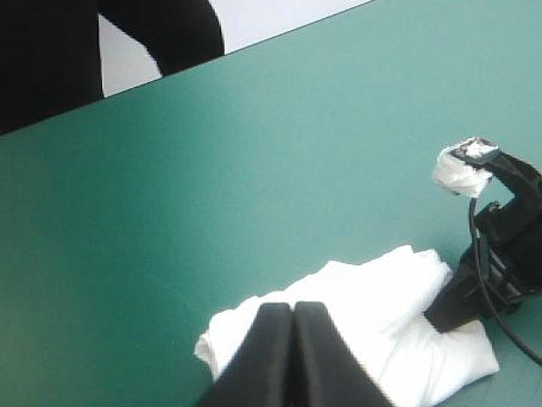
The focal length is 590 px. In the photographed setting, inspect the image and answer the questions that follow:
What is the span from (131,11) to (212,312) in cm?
49.1

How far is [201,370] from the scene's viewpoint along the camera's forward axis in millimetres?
501

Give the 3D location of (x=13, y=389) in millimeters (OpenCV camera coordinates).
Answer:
(-217, 158, 515)

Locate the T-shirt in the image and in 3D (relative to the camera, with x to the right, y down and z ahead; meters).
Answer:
[390,325], at (0.099, 0.101, 0.485)

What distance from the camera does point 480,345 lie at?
1.559ft

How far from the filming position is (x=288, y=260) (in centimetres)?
53.8

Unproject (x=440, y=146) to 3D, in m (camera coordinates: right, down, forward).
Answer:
(0.167, -0.056, 0.574)

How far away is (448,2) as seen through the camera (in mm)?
662

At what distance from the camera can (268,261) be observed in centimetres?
54.0

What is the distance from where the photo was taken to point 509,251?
423mm

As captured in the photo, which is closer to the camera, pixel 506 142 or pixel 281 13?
pixel 506 142

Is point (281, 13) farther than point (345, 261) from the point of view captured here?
Yes

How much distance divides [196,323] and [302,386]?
44.2 cm

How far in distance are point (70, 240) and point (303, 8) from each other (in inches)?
49.46

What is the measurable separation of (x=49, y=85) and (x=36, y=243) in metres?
0.244

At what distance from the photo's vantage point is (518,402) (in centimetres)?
45.6

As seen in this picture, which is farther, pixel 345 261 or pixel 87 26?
pixel 87 26

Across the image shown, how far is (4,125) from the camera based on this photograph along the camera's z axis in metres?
0.787
